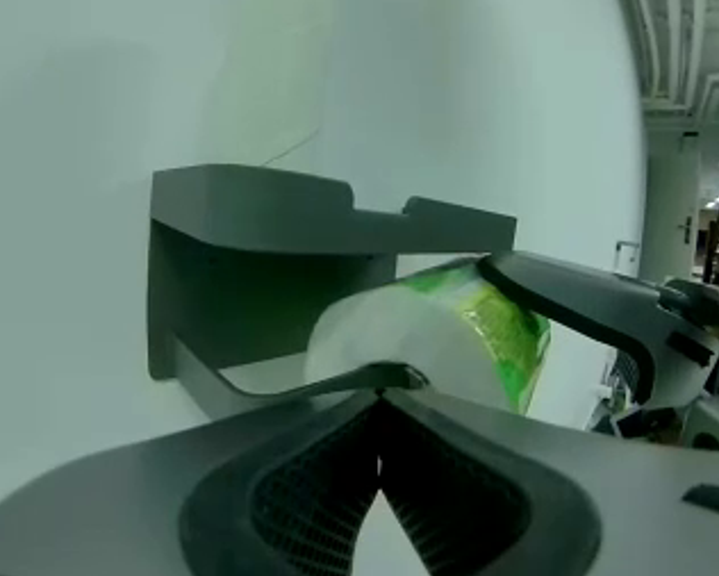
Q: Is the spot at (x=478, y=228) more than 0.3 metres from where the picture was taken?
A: Nope
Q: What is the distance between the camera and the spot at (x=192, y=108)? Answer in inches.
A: 5.4 inches
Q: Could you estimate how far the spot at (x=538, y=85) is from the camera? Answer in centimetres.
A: 40.1 centimetres
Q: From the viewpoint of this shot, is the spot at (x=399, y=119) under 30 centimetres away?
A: Yep
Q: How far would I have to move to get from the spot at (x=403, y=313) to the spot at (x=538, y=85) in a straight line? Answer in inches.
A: 18.4 inches
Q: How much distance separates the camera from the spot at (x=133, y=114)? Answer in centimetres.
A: 12.1 centimetres
